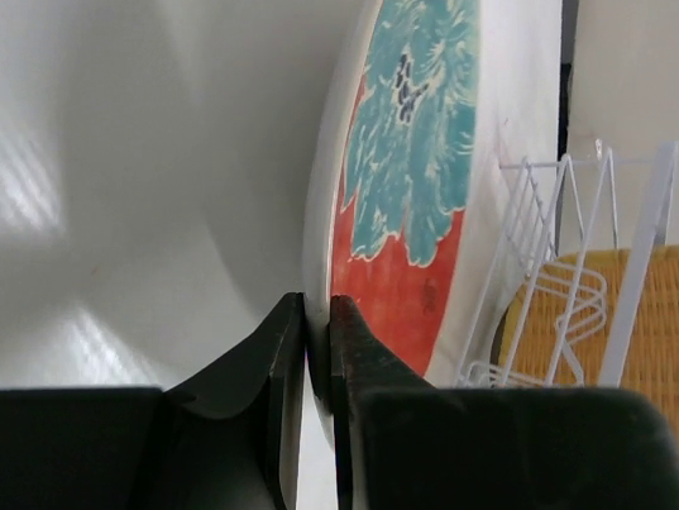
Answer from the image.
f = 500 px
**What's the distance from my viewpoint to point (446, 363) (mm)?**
I'd estimate 371 mm.

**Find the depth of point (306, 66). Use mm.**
I'd estimate 195 mm.

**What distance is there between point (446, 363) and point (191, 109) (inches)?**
It comes to 11 in.

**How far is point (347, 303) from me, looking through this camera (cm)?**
13 cm.

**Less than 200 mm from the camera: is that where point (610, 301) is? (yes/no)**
no

